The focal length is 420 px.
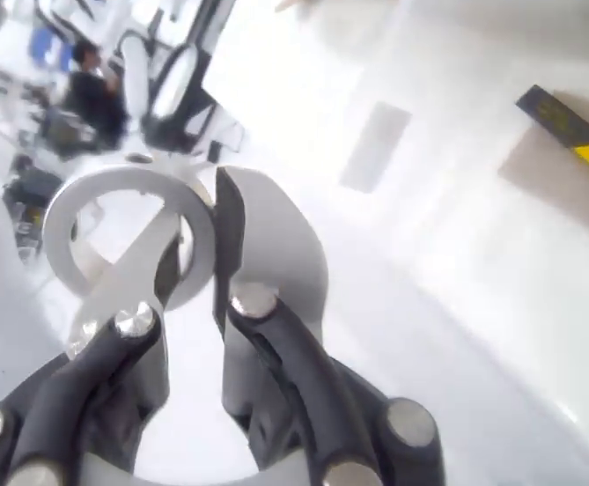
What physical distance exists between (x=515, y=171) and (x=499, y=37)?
9.5cm

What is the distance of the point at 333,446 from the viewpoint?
0.219 feet

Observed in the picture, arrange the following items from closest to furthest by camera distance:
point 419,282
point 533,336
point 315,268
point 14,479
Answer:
point 14,479, point 315,268, point 533,336, point 419,282

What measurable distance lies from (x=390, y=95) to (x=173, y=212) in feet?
0.682

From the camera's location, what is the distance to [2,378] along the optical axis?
1.275 feet

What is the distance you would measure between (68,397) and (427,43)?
285 millimetres

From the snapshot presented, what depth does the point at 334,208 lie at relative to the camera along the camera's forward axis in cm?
42.8

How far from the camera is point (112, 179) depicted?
113 mm

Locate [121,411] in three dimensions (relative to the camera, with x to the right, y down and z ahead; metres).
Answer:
(-0.033, 0.033, 0.079)

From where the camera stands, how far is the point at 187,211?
0.395ft

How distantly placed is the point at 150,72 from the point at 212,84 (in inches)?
84.38

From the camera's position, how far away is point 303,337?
0.083m

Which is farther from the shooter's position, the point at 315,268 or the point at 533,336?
the point at 533,336

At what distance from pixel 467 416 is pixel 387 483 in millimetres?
235

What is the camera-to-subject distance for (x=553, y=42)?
0.281 meters

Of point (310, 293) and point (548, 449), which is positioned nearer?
point (310, 293)

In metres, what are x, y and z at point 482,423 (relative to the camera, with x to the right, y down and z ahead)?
(0.105, 0.104, 0.271)

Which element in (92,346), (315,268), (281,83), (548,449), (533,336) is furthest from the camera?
(281,83)

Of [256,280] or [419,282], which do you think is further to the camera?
[419,282]

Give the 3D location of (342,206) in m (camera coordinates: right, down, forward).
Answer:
(0.042, -0.033, 0.418)

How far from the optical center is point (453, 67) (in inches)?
14.00

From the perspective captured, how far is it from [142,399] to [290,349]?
0.109 ft

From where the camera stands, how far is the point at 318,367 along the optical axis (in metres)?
0.078
